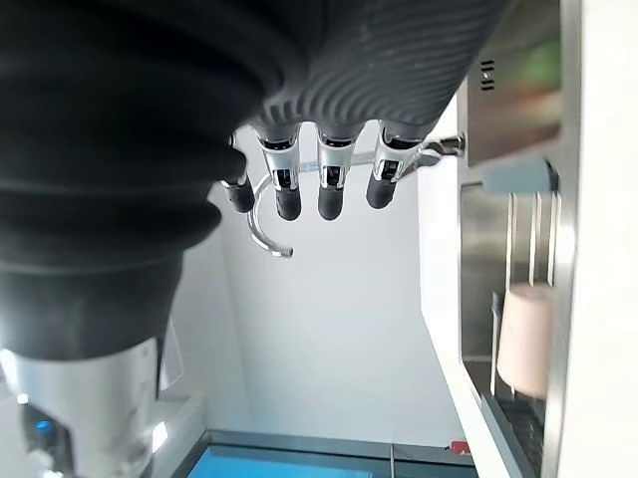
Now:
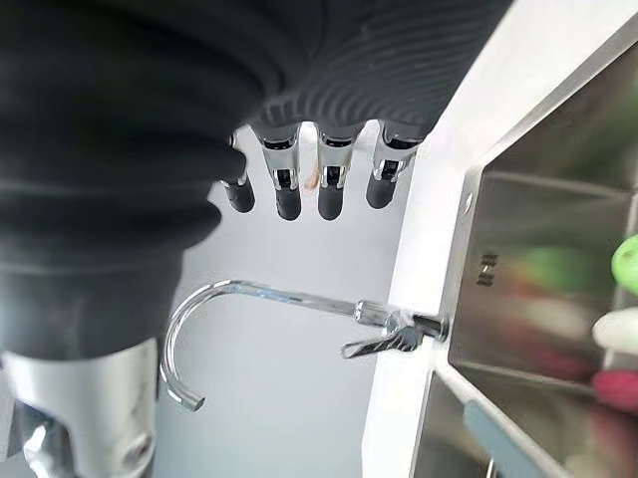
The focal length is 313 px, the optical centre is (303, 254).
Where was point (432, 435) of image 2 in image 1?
[481, 239]
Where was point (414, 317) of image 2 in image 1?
[445, 140]
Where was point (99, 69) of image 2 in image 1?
on the gripper
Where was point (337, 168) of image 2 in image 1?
on the gripper
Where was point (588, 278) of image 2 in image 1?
hidden
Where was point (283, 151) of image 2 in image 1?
on the gripper
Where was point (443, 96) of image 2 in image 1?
on the gripper
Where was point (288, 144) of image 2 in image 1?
on the gripper
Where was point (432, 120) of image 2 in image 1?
on the gripper
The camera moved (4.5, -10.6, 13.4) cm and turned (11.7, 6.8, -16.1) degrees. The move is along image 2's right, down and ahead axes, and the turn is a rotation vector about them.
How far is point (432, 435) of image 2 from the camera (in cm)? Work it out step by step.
Match in image 1: (481, 239)
Lens distortion: small
With the camera's turn undone = (481, 239) rotated by (-11.7, -6.8, 16.1) degrees = (427, 345)
Parallax in y = 345 - 435 = -90 px
Pixels from centre = 345 - 254 = 91 px
Depth = (focal length × move down - pixels from centre × move ahead) / parallax = (313 × (-10.6) - 91 × 13.4) / (-90) = (-3317.8 - 1219.4) / (-90) = -4537.2 / (-90) = 50.4 cm
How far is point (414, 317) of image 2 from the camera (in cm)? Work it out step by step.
Match in image 1: (445, 140)
Lens distortion: small
With the camera's turn undone = (445, 140) rotated by (-11.7, -6.8, 16.1) degrees = (413, 246)
Parallax in y = 246 - 317 = -71 px
Pixels from centre = 246 - 254 = -8 px
Depth = (focal length × move down - pixels from centre × move ahead) / parallax = (313 × (-10.6) - (-8) × 13.4) / (-71) = (-3317.8 - (-107.2)) / (-71) = -3210.6 / (-71) = 45.2 cm
